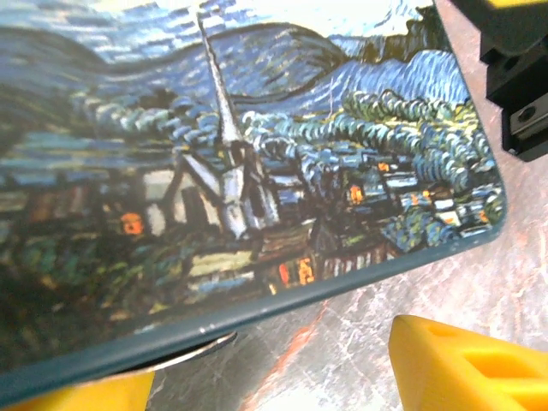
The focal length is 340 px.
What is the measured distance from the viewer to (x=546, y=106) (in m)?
0.11

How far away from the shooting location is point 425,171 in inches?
2.78

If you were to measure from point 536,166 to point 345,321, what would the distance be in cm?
24.4

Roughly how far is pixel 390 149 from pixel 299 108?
0.02 m

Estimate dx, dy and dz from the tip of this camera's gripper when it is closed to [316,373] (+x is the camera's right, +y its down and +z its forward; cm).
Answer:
(1.6, 2.9, 3.3)

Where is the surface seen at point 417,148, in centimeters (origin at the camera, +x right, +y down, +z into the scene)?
(3.1, -1.2, 7.1)

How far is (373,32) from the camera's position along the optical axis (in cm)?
7.5

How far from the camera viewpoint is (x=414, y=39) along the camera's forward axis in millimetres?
82

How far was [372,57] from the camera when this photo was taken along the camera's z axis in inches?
2.88

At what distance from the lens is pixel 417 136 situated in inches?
2.85

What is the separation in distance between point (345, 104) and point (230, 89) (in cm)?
2.4

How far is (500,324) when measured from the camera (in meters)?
0.19

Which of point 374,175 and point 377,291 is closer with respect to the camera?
point 374,175

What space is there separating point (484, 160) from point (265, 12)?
0.06 metres

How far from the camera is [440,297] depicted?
17.2 cm

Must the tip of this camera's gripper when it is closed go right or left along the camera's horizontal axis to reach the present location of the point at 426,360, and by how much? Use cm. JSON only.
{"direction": "right", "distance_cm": 3.3}

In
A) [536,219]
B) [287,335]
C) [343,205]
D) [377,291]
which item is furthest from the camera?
[536,219]

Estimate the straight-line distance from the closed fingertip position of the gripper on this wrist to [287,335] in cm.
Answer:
3.5

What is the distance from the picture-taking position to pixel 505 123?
0.12 metres

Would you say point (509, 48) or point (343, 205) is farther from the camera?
point (509, 48)

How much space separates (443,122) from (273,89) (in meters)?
0.04

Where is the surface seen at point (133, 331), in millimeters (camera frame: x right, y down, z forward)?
(-17, 16, 43)

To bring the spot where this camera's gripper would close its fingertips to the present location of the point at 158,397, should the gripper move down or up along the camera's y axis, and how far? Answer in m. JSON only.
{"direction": "down", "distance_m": 0.023}

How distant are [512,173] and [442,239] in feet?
0.78

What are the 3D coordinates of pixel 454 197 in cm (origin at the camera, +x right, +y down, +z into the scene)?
(4.0, -0.2, 7.2)

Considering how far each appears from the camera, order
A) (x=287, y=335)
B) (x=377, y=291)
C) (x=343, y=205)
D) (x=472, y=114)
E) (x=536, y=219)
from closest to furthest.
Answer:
(x=343, y=205) → (x=472, y=114) → (x=287, y=335) → (x=377, y=291) → (x=536, y=219)

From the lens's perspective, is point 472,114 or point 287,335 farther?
point 287,335
